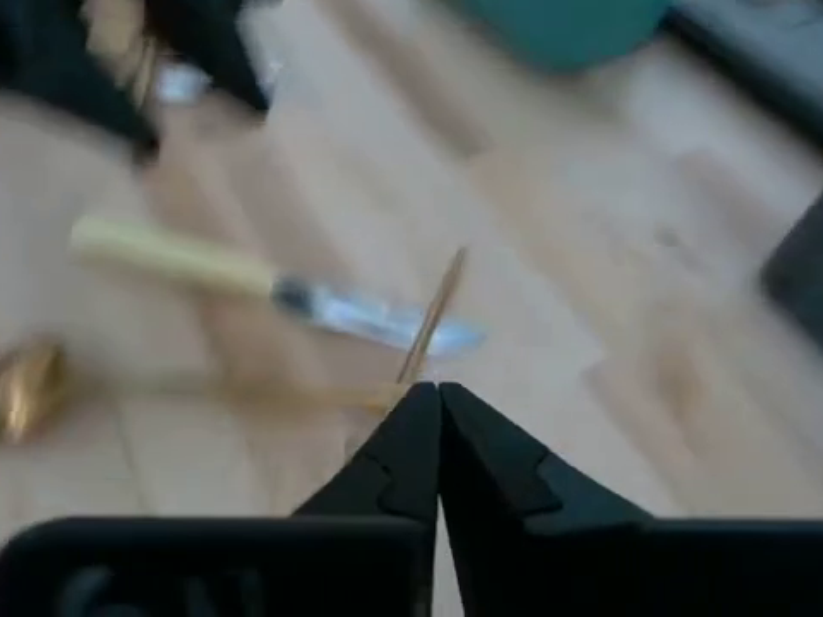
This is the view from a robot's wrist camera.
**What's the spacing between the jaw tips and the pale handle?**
About 231 mm.

